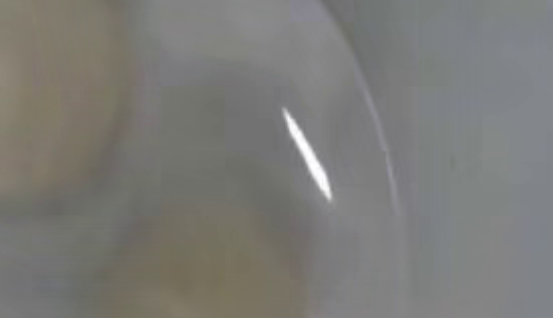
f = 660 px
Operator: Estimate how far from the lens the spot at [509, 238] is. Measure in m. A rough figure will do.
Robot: around 0.33 m
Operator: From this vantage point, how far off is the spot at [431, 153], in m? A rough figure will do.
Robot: around 0.31 m
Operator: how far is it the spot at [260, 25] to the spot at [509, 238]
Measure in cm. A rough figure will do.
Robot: around 16 cm
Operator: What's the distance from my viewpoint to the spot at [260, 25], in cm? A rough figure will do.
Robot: around 25 cm
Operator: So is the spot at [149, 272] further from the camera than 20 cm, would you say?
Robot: yes
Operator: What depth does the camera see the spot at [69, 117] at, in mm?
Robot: around 233 mm
